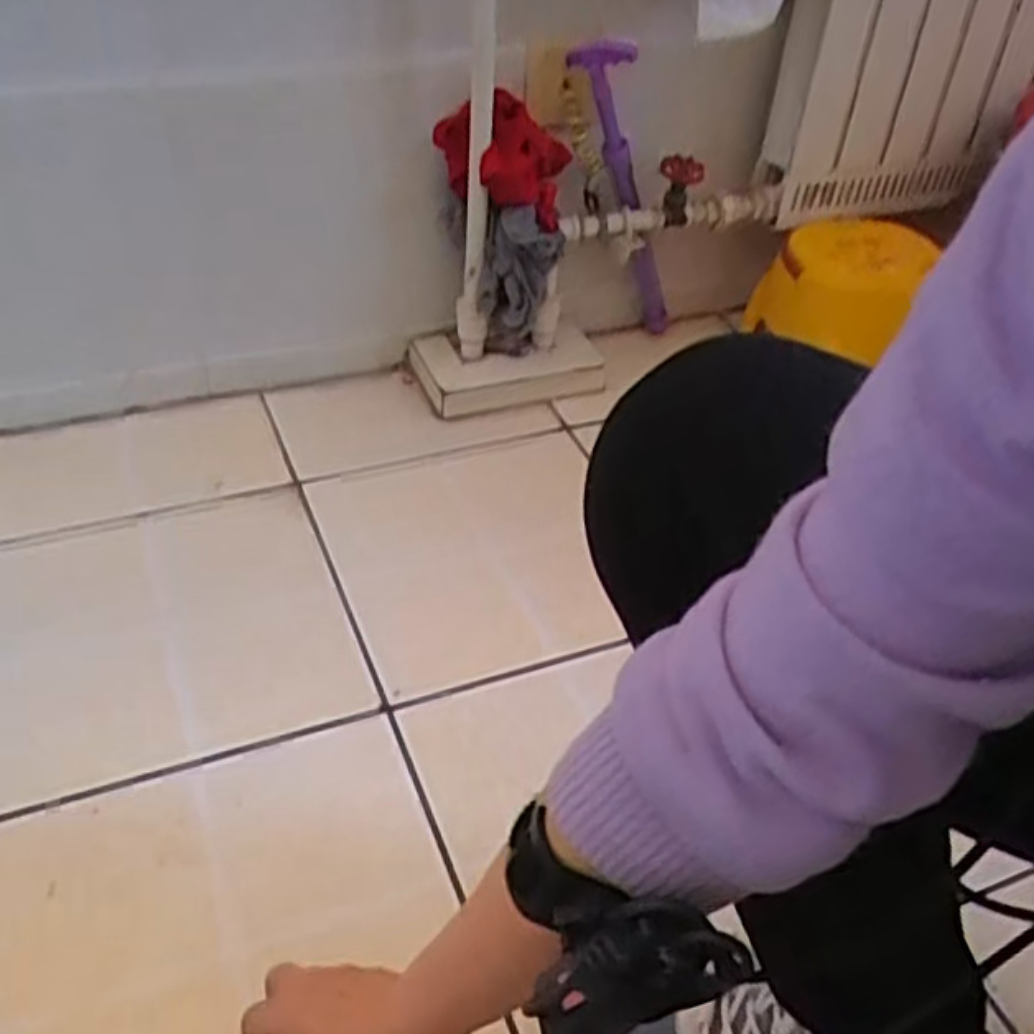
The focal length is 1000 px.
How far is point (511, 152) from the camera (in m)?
1.00
